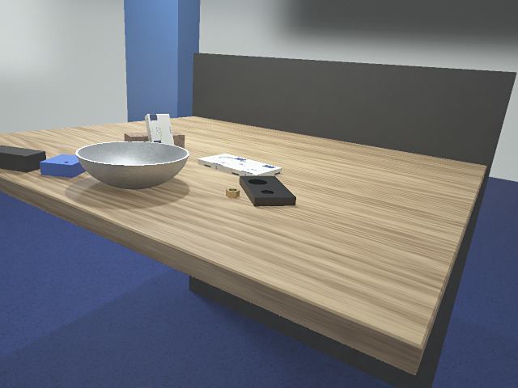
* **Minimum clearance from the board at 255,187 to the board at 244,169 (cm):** 1.7
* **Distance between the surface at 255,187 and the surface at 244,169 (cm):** 12.2
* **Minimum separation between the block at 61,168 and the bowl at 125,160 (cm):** 2.7
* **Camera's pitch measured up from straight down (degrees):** 72
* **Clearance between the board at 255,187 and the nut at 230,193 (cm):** 1.3
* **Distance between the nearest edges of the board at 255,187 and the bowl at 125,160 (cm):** 9.6
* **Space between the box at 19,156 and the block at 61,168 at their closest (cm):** 1.9
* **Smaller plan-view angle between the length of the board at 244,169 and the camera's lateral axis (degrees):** 38
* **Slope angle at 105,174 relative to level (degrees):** 59
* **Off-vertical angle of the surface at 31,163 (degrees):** 0
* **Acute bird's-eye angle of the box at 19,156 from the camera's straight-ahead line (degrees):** 78
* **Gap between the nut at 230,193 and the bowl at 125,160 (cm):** 8.1
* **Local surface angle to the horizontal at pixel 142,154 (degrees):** 56
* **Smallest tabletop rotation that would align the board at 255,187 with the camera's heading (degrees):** 15
